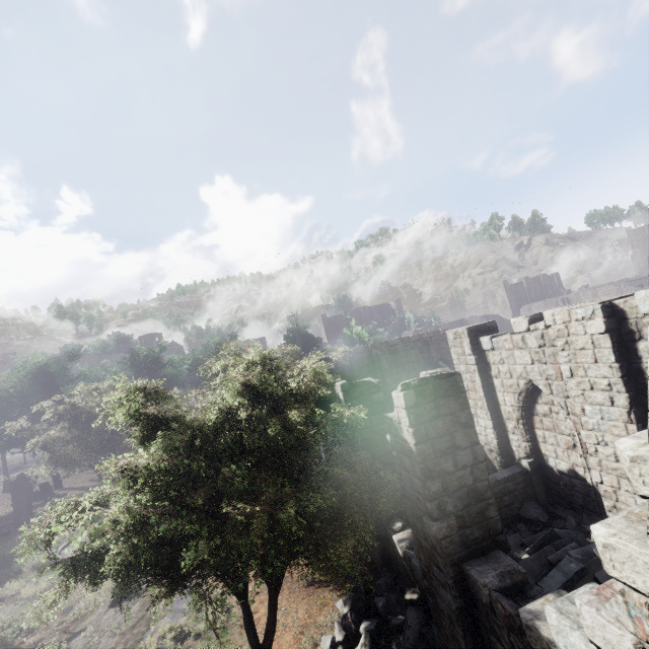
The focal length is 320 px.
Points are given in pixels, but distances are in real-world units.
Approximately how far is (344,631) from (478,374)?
27.5ft

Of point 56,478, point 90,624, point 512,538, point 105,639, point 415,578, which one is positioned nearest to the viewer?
point 415,578

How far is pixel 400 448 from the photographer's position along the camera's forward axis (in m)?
6.58

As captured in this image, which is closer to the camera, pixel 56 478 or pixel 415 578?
pixel 415 578

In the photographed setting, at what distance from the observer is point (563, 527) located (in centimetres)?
917

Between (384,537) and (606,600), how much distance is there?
7773 mm

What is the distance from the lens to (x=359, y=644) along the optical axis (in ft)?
25.0

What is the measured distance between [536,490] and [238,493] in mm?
9334

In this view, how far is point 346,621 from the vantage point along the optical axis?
26.4ft

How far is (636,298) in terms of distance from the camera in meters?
6.69

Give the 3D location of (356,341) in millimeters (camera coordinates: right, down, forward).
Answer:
(2802, 1468, 28469)

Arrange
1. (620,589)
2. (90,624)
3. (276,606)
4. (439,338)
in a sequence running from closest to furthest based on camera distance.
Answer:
(620,589)
(276,606)
(90,624)
(439,338)

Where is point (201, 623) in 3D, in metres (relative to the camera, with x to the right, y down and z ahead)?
(-3.81, 9.25, 10.05)

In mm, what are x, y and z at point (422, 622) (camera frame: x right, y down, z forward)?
(2263, 6882, 7504)

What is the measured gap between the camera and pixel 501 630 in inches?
197

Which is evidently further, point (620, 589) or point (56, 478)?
point (56, 478)

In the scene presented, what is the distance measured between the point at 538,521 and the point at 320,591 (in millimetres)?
6954

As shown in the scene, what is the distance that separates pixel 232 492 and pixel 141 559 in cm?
206

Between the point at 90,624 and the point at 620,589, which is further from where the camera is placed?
the point at 90,624

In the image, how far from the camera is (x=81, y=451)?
22.5 m

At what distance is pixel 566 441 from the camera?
30.6 feet

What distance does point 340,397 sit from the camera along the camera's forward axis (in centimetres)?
1070

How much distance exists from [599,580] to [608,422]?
3.17 meters
